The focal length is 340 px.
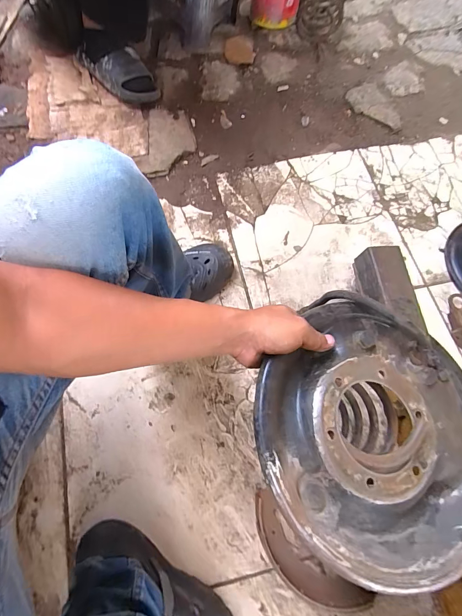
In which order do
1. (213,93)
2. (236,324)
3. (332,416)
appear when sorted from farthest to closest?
(213,93), (332,416), (236,324)

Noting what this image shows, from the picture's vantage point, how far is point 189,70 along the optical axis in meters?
0.920

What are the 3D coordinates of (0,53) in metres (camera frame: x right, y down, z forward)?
(-0.651, -0.721, 0.811)

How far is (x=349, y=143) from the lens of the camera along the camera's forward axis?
896 millimetres

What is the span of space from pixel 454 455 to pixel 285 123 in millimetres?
825

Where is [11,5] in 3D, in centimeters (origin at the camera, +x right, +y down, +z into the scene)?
(-67.5, -93.3, 86.7)

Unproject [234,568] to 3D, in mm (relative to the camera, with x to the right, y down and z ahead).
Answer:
(-1, 418, 631)

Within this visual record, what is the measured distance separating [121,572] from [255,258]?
0.580 metres

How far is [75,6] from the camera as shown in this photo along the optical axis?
692 mm

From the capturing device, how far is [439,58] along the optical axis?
3.308ft

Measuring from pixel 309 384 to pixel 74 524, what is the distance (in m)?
0.487

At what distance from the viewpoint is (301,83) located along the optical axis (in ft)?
3.067

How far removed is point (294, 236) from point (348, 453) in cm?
52.3

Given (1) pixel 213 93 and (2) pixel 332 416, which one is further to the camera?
(1) pixel 213 93

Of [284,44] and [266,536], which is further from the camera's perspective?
[284,44]

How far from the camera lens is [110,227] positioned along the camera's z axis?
0.928ft

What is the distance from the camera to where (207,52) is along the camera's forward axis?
930 mm

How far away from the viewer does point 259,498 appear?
63.4cm

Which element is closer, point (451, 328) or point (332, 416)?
point (332, 416)

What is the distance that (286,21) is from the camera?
3.175 ft

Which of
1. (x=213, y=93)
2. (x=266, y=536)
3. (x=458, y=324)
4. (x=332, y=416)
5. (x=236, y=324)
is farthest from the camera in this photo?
(x=213, y=93)

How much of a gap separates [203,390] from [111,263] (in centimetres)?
43.0

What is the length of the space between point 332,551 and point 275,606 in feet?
1.206
